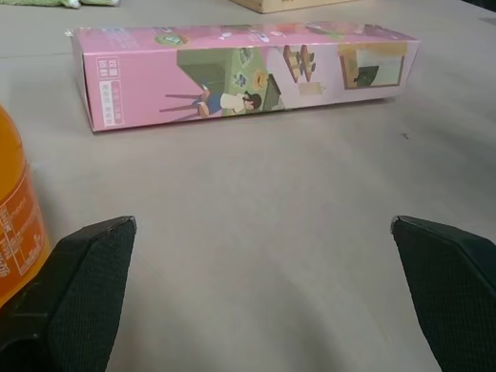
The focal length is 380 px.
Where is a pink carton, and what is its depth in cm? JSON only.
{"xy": [144, 75], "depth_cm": 22.7}
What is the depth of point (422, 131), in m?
0.29
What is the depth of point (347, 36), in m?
0.28
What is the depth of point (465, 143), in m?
0.28
